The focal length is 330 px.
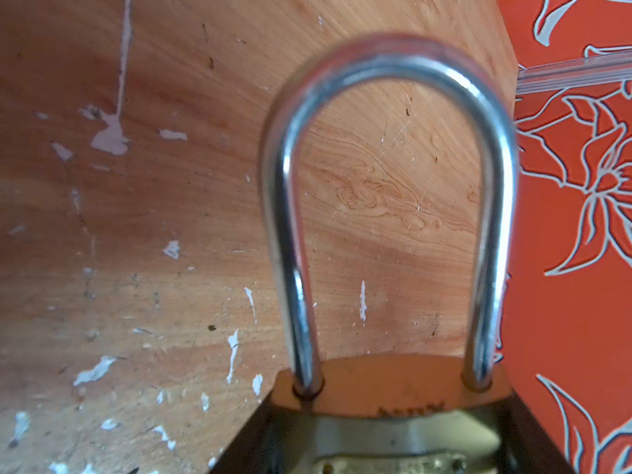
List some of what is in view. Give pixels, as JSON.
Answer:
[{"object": "padlock", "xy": [394, 442]}]

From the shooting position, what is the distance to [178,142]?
15.0cm

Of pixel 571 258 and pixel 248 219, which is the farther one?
pixel 571 258

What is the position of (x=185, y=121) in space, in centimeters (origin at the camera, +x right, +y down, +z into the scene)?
(-5.2, -4.6, 15.1)

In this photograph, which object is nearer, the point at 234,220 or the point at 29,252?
the point at 29,252

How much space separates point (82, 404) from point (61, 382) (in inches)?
0.43

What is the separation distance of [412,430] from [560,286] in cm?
60.1

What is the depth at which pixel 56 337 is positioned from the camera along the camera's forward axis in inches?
5.18

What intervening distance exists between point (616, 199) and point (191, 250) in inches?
25.20

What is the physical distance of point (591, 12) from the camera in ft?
1.372

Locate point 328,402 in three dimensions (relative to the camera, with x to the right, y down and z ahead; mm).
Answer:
(4, 35, 79)

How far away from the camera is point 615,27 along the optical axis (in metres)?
0.428

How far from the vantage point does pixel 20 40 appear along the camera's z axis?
0.385 ft

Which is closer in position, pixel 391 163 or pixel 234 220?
pixel 234 220

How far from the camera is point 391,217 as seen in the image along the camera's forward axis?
0.270 meters

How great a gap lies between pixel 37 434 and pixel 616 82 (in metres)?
0.785

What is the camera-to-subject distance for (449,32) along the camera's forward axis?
0.322 m

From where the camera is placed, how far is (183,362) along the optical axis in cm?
16.1
